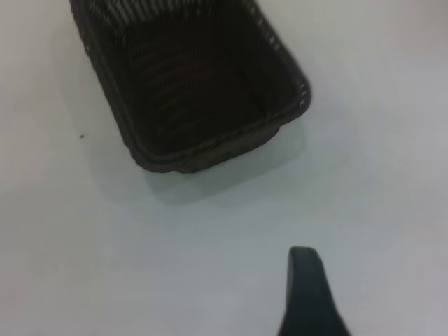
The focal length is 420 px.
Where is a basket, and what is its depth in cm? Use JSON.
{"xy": [201, 80], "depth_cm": 55.5}
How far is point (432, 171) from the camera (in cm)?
49.5
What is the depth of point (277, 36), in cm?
46.0
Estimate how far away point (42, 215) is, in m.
0.490
